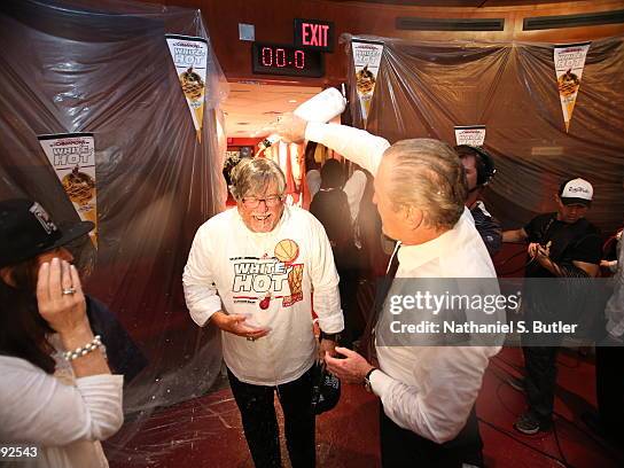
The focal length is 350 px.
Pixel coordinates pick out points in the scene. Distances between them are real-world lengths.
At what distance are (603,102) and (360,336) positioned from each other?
367 cm

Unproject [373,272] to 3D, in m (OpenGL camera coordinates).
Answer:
(0.63, -0.39, -3.54)

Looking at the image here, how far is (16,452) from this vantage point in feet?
2.86

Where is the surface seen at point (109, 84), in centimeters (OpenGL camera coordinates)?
(-142, 105, -244)

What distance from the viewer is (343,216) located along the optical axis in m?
3.37

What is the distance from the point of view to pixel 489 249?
206cm

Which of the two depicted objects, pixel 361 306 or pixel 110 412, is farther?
pixel 361 306

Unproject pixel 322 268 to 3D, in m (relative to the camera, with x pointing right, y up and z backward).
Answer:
(0.05, -0.18, -1.73)

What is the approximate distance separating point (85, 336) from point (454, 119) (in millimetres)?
3697

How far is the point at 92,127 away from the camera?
7.94ft

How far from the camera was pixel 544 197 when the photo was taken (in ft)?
12.8

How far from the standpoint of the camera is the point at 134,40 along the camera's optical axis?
8.26 feet

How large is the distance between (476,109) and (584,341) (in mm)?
2562

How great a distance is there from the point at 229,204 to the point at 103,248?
6873 millimetres

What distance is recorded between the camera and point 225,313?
5.74 ft

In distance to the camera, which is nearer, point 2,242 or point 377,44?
point 2,242

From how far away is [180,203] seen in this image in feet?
9.37

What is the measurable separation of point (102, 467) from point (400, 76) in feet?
11.6

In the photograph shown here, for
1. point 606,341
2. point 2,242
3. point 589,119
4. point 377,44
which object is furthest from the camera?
point 589,119

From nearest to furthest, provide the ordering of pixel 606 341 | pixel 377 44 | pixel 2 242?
pixel 2 242 < pixel 606 341 < pixel 377 44

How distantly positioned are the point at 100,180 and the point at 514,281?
14.0 ft

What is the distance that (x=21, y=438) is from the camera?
80 cm

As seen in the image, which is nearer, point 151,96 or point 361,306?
point 151,96
